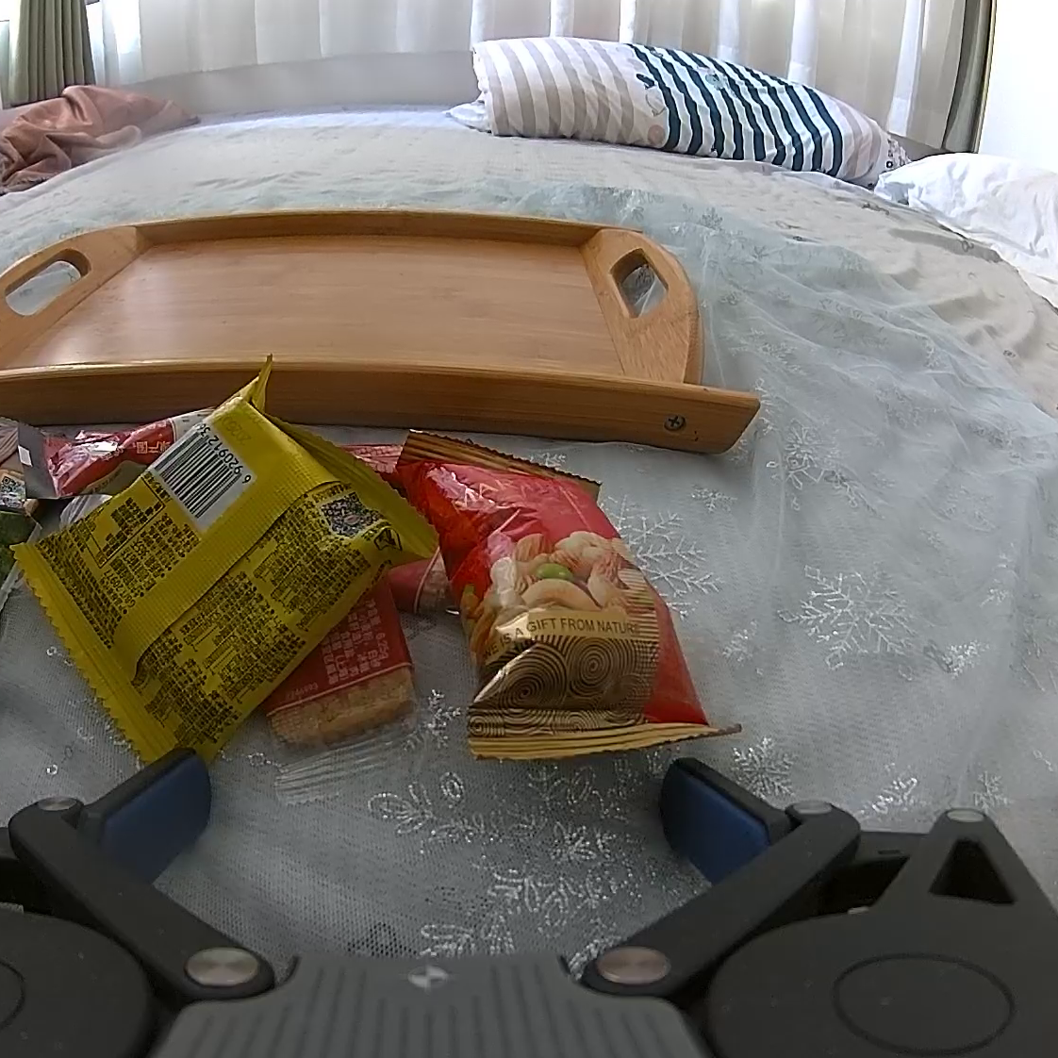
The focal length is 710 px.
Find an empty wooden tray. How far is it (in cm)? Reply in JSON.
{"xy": [345, 306], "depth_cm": 32.4}
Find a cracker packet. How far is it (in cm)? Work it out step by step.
Pixel: (345, 684)
Opposite edges: (295, 744), (403, 636)
Size in pixels = √((403 − 295)² + (744 − 636)²) = 153 px
Physical size ≈ 3.5 cm
Distance from the camera = focal length × physical size / size in pixels = 710 × 3.5 / 153 = 16.2 cm
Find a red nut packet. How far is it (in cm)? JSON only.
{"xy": [562, 599], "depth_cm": 13.6}
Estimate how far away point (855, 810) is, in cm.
13.5
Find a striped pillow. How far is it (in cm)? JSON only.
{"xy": [703, 99], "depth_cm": 99.0}
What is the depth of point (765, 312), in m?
0.338
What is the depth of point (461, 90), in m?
1.355
